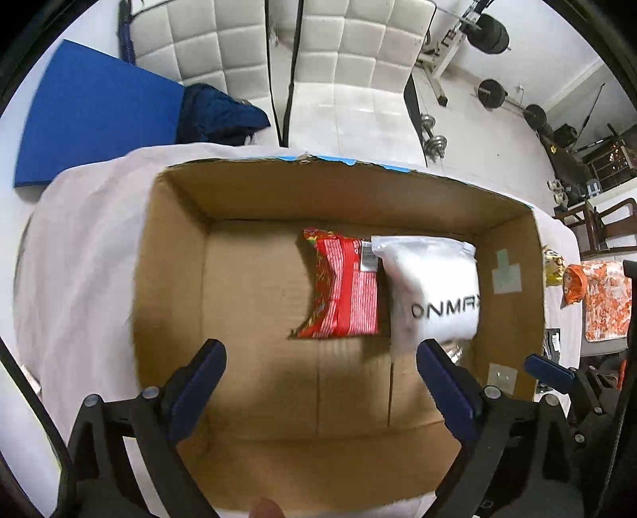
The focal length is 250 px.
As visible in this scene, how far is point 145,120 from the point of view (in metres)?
0.381

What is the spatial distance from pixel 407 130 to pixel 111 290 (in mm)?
865

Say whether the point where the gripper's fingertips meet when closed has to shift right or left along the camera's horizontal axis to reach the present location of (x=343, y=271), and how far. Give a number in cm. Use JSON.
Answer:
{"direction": "right", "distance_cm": 2.3}

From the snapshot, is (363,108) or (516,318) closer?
(516,318)

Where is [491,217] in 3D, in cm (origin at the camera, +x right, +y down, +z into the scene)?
(18.7, -5.6, 21.3)

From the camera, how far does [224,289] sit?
24.4cm

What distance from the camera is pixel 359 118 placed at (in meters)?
0.662

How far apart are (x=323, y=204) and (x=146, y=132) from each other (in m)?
0.514

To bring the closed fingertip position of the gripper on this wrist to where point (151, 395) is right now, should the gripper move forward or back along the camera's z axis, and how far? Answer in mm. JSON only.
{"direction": "back", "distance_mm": 64}

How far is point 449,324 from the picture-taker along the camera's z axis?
0.663 ft

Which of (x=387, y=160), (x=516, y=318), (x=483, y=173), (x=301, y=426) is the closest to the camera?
(x=516, y=318)

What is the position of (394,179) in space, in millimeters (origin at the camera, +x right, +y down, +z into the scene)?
(59, -70, 175)

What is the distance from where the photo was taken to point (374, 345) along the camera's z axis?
0.847 ft

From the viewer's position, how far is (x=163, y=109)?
41.9 cm

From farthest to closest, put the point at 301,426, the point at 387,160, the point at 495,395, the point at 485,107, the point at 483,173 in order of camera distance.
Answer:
the point at 485,107
the point at 483,173
the point at 387,160
the point at 301,426
the point at 495,395

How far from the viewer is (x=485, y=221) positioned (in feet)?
0.740

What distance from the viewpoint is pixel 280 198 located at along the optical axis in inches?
8.33

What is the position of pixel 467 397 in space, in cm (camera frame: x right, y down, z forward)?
(6.3, 5.4, 7.9)

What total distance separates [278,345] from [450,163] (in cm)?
144.0

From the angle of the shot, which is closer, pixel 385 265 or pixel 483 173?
pixel 385 265

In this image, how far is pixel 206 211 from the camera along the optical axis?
9.04 inches

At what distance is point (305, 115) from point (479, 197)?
0.635 metres

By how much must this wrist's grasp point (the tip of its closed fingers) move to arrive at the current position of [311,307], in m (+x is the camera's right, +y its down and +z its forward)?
(-0.008, 0.005, 0.123)

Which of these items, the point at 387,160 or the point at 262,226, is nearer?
the point at 262,226

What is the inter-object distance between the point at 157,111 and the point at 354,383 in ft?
2.278

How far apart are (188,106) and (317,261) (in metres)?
0.617

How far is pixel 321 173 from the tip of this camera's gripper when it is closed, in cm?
11.5
